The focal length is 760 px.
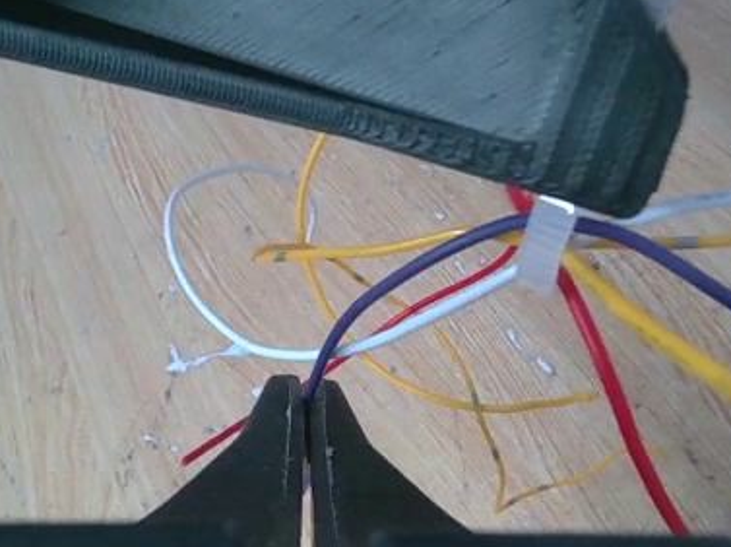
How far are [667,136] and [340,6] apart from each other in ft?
0.105

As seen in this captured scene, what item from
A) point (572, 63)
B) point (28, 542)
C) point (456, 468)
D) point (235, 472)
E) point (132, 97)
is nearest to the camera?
point (28, 542)

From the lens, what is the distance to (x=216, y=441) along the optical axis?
29.7cm

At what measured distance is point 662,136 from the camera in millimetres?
69

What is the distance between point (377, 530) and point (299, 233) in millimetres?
266

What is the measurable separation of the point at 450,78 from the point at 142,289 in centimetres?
30.4

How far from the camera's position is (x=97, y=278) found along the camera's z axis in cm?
36.7

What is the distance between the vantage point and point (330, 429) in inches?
4.35

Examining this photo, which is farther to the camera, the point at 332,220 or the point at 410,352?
the point at 332,220

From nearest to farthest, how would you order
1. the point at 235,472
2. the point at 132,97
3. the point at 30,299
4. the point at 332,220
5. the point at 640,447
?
the point at 235,472 < the point at 640,447 < the point at 332,220 < the point at 30,299 < the point at 132,97

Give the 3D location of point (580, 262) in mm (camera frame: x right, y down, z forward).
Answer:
(76, -4, 272)

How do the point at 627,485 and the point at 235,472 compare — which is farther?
the point at 627,485

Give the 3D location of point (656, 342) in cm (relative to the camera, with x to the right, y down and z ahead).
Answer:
(9.5, 2.3, 25.2)

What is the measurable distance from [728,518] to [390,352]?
0.125m

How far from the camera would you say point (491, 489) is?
25.2 centimetres

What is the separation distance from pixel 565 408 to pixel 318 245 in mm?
127

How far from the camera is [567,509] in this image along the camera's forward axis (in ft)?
0.789

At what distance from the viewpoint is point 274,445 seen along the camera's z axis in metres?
0.103

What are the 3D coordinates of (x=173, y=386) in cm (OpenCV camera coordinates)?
(-8.2, 4.8, 31.8)

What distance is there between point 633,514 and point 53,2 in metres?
0.218

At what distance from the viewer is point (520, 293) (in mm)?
285

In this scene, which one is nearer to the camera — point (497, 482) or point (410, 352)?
point (497, 482)

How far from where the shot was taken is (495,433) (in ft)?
0.857
